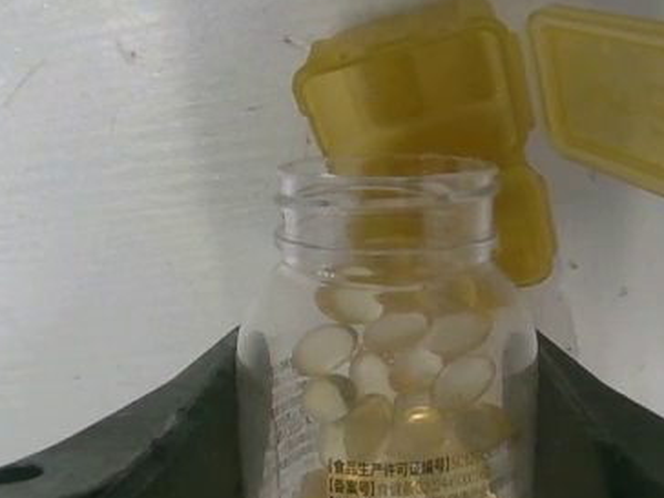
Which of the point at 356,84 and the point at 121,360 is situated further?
the point at 121,360

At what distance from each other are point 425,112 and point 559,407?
5.8 centimetres

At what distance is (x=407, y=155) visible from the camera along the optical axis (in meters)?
0.127

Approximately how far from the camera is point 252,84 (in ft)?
0.502

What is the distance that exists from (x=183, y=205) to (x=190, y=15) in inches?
1.81

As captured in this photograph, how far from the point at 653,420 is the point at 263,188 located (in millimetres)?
104

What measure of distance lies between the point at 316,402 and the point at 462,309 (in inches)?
1.03

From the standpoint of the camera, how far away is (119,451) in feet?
0.272

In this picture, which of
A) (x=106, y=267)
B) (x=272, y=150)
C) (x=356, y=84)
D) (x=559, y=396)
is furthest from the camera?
(x=106, y=267)

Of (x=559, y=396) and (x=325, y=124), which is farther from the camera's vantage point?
(x=325, y=124)

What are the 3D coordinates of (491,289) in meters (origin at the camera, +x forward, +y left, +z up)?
(0.112, -0.026, -0.006)

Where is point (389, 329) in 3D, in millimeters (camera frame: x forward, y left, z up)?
(106, -9, -12)

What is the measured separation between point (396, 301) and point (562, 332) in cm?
9.7

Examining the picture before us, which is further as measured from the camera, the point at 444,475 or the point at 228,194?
the point at 228,194

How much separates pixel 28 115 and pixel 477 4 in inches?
3.94

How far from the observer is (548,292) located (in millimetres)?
179

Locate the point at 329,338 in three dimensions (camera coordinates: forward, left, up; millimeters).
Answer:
(107, 0, -13)

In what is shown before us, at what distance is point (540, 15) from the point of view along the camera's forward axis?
11.5 cm

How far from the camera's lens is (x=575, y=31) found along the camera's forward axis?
111 millimetres

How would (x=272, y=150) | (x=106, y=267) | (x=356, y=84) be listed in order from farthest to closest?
(x=106, y=267), (x=272, y=150), (x=356, y=84)

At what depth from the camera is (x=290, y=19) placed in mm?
144

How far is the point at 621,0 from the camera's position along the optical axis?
0.135m

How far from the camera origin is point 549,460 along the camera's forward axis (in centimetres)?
10.5
